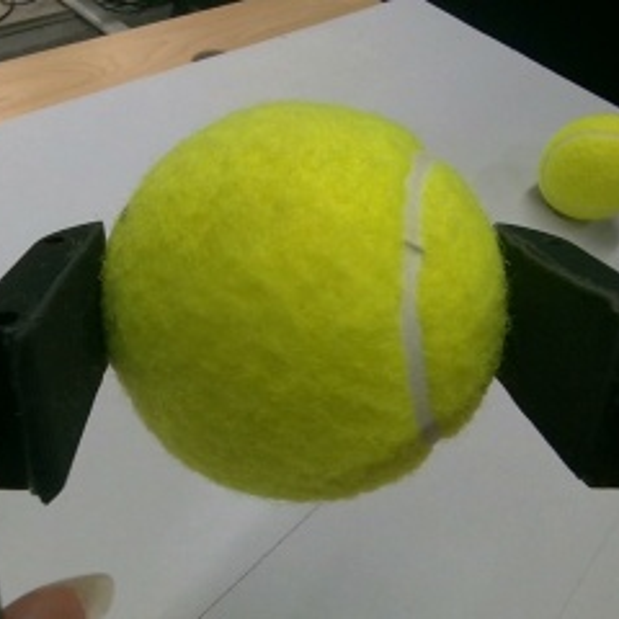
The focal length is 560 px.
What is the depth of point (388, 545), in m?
0.223
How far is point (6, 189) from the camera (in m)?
0.317
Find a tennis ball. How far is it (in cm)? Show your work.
Location: (599, 156)
Endpoints: (598, 114), (598, 217)
Apparent size = 217 - 114 = 103 px
Actual size ≈ 6.4 cm
Depth = focal length * actual size / apparent size = 560 * 6.4 / 103 = 34.8 cm
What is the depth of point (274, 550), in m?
0.215
